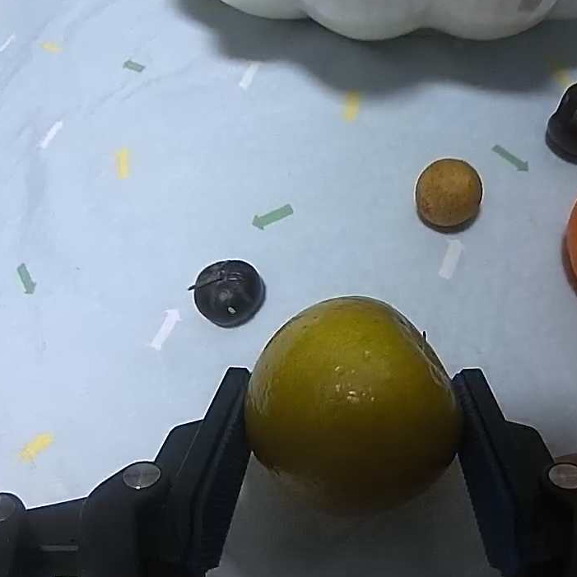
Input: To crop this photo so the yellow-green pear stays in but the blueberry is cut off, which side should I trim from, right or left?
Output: Left
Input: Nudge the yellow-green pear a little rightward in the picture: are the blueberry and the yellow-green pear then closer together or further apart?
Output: Further apart
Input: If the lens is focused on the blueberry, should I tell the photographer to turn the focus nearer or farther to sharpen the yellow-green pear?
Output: Nearer
